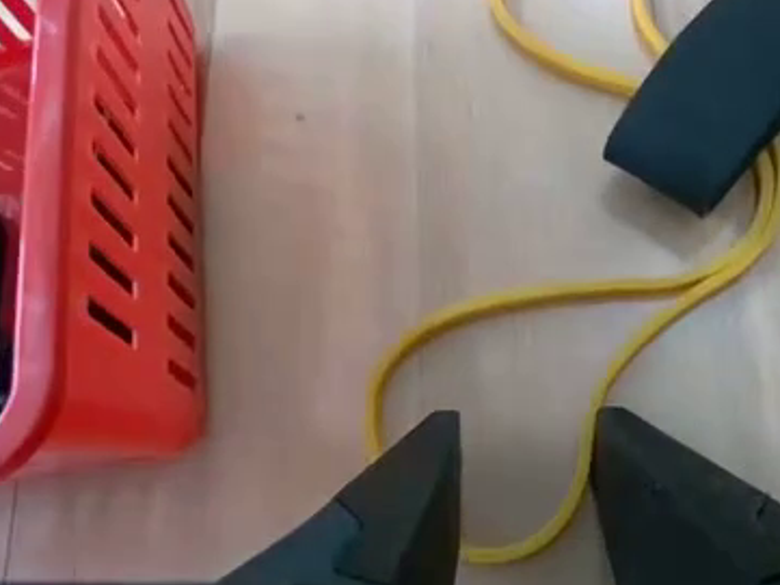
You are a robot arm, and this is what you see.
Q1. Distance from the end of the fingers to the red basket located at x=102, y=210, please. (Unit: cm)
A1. 6.9 cm.

